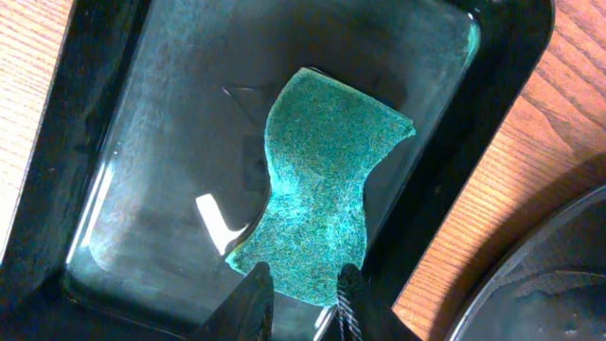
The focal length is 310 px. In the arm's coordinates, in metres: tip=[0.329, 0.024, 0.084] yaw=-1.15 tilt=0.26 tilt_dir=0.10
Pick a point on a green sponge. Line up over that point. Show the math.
Green sponge: pixel (317, 180)
Spot straight below the gripper: (292, 204)
Gap right in the picture ≈ 0.014 m
Gap up in the picture ≈ 0.014 m
Picture right, in the arm's axes = (cos(yaw), sin(yaw)) = (cos(-1.15), sin(-1.15)) = (0.408, -0.913)
Picture up, in the arm's axes = (-sin(yaw), cos(yaw)) = (0.913, 0.408)
Move = gap right × picture right + gap up × picture up = 0.014 × (0.408, -0.913) + 0.014 × (0.913, 0.408) = (0.018, -0.007) m
Target = tip + move = (0.329, 0.024) + (0.018, -0.007) = (0.347, 0.017) m
Length of the move = √(0.018² + (-0.007)²) = 0.019 m
Lined up to begin with (within 0.02 m)? 0.019 < 0.02, so yes
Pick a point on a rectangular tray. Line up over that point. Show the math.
Rectangular tray: pixel (142, 142)
Spot straight below the gripper: (292, 204)
Gap right in the picture ≈ -0.085 m
Gap up in the picture ≈ 0.031 m
Picture right, in the arm's axes = (cos(yaw), sin(yaw)) = (cos(-1.15), sin(-1.15)) = (0.408, -0.913)
Picture up, in the arm's axes = (-sin(yaw), cos(yaw)) = (0.913, 0.408)
Move = gap right × picture right + gap up × picture up = -0.085 × (0.408, -0.913) + 0.031 × (0.913, 0.408) = (-0.006, 0.090) m
Target = tip + move = (0.329, 0.024) + (-0.006, 0.090) = (0.323, 0.114) m
Length of the move = √((-0.006)² + 0.090²) = 0.090 m
Lined up to begin with (within 0.02 m)? 0.090 ≥ 0.02, so no
